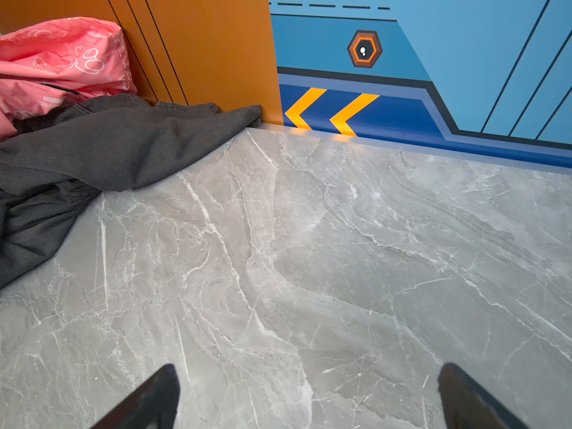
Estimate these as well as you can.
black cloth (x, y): <64, 162>
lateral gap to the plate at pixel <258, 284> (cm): not found
